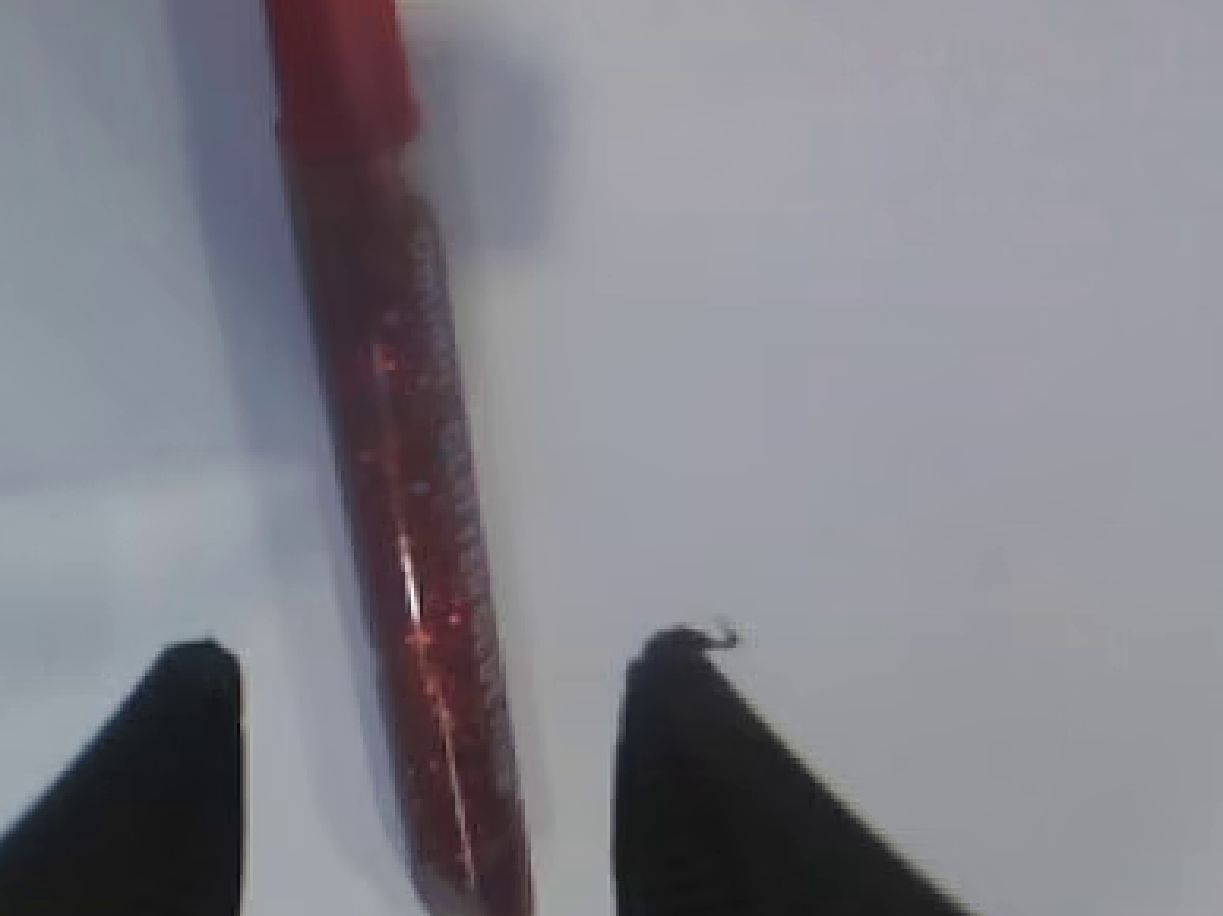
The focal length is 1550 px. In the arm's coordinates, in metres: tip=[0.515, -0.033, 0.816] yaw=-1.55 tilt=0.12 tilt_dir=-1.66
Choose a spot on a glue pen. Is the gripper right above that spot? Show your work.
Glue pen: pixel (390, 459)
Spot straight below the gripper: (379, 503)
Offset right in the image ≈ 0.001 m
Offset up in the image ≈ 0.005 m
Image right, in the arm's axes = (cos(yaw), sin(yaw)) = (cos(-1.55), sin(-1.55)) = (0.021, -1.000)
Image up, in the arm's axes = (-sin(yaw), cos(yaw)) = (1.000, 0.021)
Move = offset right · image right + offset up · image up = 0.001 · (0.021, -1.000) + 0.005 · (1.000, 0.021) = (0.005, -0.001) m
Target = tip + move = (0.515, -0.033) + (0.005, -0.001) = (0.520, -0.034) m
Length of the move = √(0.005² + (-0.001)²) = 0.005 m
Lined up (within 0.02 m)? 0.005 < 0.02, so yes
